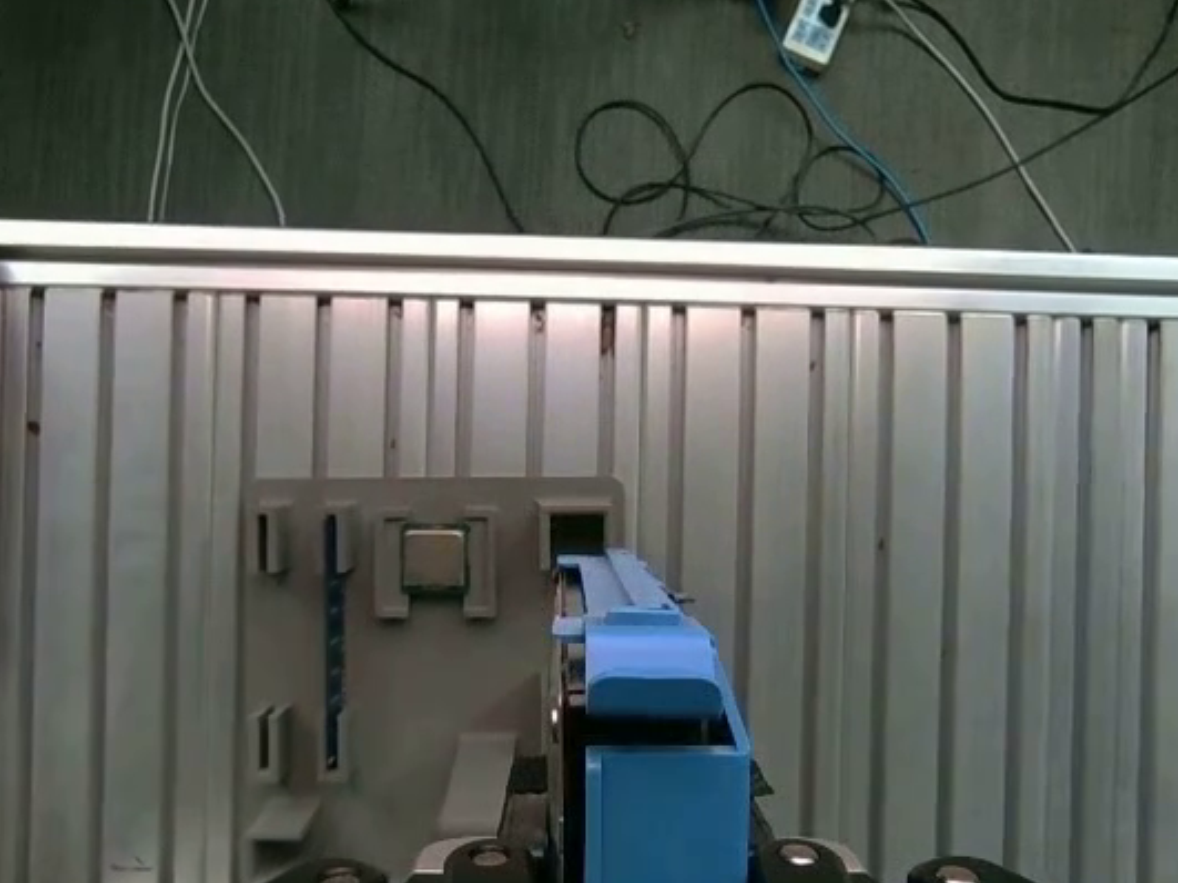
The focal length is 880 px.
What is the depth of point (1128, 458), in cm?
50.9
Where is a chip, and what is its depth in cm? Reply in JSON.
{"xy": [435, 560], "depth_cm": 47.4}
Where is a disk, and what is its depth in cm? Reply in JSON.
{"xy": [655, 804], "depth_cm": 11.3}
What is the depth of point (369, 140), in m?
1.33
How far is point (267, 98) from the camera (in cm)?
132.9
